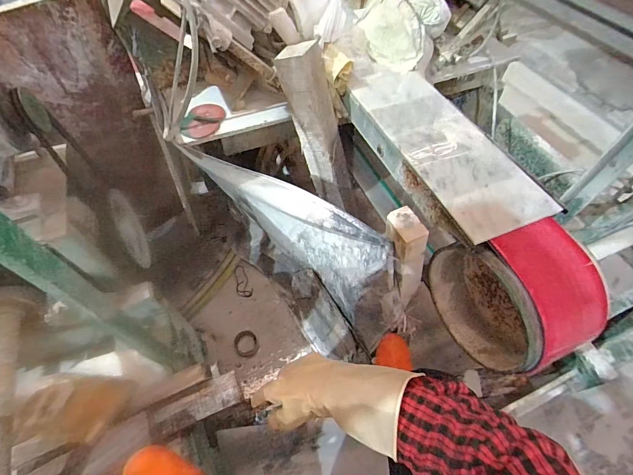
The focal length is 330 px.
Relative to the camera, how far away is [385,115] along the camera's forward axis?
0.75 metres

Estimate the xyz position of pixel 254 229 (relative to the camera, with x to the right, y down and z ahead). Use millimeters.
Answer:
(-257, -32, 1363)

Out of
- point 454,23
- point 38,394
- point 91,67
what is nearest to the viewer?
point 38,394

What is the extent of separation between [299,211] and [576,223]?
0.89 metres

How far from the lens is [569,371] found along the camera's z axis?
2.493 feet

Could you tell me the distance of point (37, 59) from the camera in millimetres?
725

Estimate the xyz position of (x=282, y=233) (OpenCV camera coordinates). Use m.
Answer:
(-0.100, -0.011, 0.986)

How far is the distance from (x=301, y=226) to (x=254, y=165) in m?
0.77

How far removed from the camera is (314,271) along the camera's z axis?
1.14m

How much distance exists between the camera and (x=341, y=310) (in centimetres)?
107.6

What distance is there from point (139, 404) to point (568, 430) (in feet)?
4.16

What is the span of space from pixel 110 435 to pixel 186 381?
5.93 inches

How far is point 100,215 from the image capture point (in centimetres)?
76.3

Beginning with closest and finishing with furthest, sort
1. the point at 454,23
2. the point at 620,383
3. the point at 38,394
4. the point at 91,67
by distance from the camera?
the point at 38,394 < the point at 91,67 < the point at 454,23 < the point at 620,383

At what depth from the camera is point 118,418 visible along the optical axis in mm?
626

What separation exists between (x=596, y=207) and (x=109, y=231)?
53.42 inches

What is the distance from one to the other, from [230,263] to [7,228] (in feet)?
3.35

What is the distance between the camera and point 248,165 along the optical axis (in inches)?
60.70

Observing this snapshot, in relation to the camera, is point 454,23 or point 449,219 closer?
point 449,219

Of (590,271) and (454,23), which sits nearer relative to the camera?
(590,271)

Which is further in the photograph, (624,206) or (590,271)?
(624,206)

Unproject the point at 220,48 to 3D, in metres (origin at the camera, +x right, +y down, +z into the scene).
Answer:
(-0.198, -0.388, 0.678)

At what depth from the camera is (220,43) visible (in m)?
0.67
